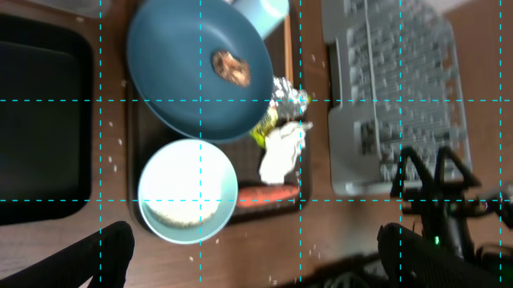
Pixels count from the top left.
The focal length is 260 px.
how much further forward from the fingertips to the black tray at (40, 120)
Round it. 18 cm
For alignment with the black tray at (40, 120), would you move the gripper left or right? left
